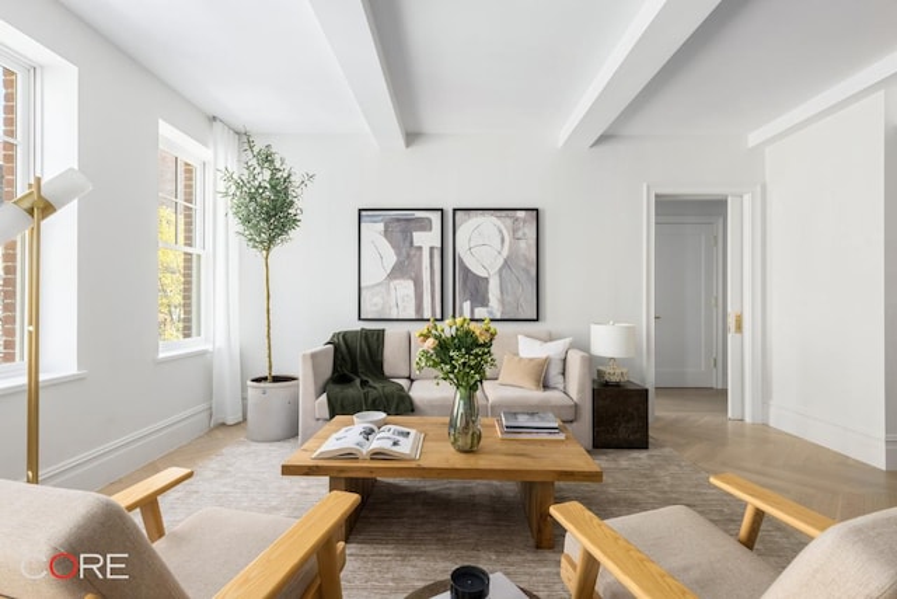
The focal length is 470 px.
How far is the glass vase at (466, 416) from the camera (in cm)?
220.1
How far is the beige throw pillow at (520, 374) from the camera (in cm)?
366.4
